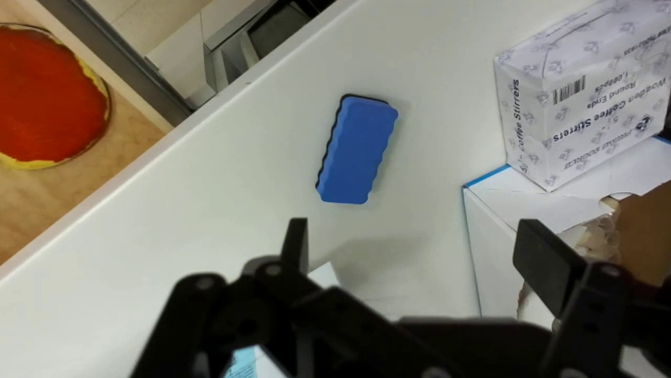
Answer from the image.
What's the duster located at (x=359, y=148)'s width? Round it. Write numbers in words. Six centimetres
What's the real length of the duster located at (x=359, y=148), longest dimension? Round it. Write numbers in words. Eleven centimetres
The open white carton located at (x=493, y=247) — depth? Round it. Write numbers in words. Forty-five centimetres
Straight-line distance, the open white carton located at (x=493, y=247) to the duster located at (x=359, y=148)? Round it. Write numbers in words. Twenty-one centimetres
